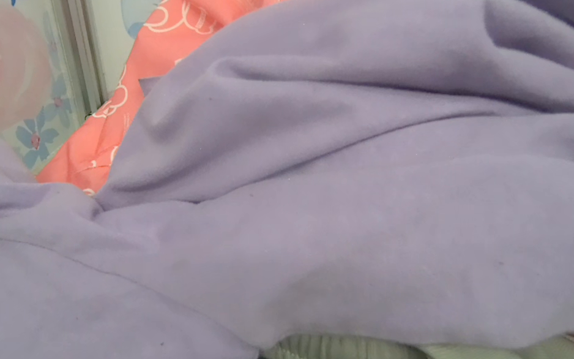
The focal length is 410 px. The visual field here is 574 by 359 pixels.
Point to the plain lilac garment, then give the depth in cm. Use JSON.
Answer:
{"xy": [351, 174], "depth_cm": 14.9}

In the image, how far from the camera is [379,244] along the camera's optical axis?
5.39 inches

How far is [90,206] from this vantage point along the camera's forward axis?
0.200 metres

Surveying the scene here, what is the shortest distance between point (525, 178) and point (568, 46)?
6.2 cm

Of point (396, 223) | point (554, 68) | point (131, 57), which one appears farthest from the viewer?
point (131, 57)

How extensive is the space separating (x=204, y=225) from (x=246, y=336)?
4.4 centimetres

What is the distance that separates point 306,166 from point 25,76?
39.4 centimetres

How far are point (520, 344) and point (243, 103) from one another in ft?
0.380

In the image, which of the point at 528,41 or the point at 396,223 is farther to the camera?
the point at 528,41

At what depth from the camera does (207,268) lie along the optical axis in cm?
15.3

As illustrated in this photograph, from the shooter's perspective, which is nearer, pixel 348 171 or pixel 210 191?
pixel 348 171

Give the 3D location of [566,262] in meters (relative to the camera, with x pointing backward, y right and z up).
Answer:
(-0.130, 0.078, -0.022)

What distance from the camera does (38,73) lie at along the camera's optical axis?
1.413ft

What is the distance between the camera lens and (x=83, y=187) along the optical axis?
0.870ft

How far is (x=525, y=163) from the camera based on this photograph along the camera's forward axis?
0.456ft

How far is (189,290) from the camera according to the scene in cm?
15.5

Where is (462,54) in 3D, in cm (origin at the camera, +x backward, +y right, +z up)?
(-14.6, 5.7, 3.9)

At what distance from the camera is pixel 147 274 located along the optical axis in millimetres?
165
